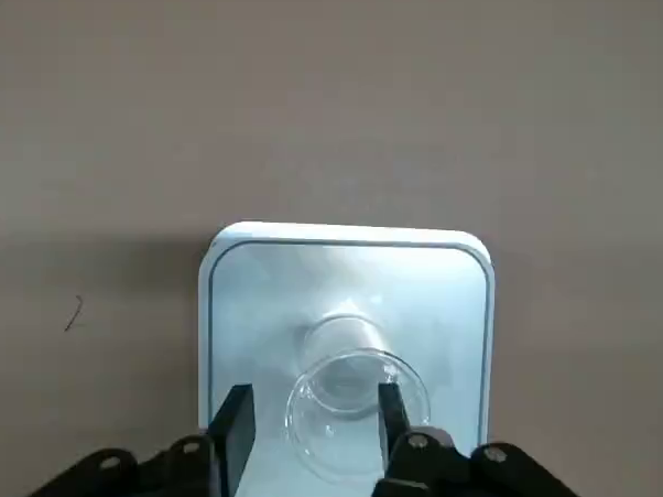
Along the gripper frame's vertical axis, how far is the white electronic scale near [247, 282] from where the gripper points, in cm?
It's 3.4 cm up.
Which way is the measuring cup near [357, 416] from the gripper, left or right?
right
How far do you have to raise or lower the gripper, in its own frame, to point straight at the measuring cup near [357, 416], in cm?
Move 3.1 cm down.
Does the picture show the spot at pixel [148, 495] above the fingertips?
No.
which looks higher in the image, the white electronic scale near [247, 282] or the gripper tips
The white electronic scale near [247, 282] is higher in the image.
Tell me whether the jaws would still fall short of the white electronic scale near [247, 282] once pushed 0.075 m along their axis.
no
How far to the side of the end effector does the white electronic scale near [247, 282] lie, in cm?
Estimate: 3.6 cm left.
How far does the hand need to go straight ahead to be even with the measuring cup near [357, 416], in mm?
47 mm more.
